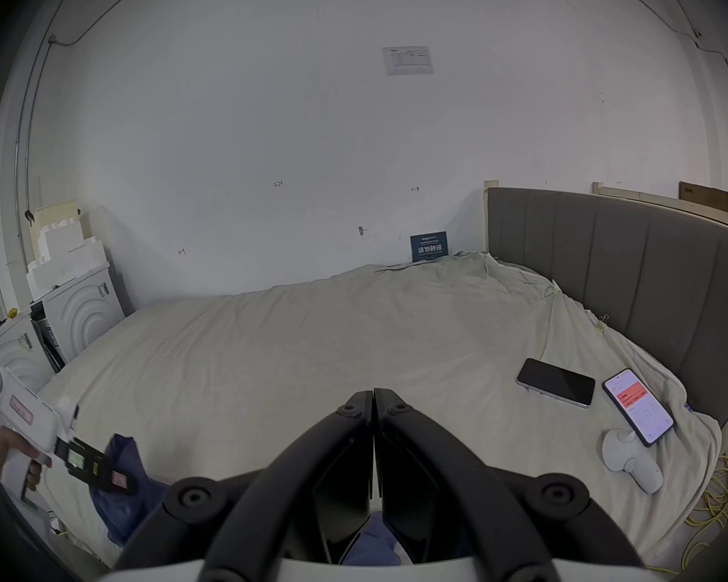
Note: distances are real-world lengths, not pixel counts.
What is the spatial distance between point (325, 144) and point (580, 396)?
121.3 cm

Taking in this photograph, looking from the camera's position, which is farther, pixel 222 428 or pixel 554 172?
pixel 554 172

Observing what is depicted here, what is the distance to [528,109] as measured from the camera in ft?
2.947

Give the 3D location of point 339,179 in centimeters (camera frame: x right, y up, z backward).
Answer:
(-11.1, 49.3, -106.3)

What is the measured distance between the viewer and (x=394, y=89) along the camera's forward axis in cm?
90.5

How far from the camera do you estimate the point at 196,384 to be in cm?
52.9

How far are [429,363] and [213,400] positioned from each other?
48.1cm

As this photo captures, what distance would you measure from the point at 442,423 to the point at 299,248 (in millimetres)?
1006

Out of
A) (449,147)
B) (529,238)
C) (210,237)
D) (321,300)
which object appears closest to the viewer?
(529,238)

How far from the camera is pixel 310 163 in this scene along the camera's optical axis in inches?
40.69

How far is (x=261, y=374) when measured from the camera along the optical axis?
1.808 ft

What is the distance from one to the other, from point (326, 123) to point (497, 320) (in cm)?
103.2

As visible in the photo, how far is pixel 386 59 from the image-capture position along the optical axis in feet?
2.764

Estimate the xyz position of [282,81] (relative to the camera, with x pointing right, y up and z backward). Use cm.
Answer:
(-39.1, 95.1, -87.3)

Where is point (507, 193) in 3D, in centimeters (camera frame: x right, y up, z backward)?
(54.3, 37.1, -82.3)

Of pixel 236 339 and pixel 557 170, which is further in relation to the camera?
pixel 557 170

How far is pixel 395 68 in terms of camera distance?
0.861 m

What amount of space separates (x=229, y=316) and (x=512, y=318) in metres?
0.945

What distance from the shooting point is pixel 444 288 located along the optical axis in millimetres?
790

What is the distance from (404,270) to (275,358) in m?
0.659

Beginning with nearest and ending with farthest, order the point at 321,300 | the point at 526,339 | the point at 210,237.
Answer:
the point at 526,339 < the point at 321,300 < the point at 210,237

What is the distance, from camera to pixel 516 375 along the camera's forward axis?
1.333 ft
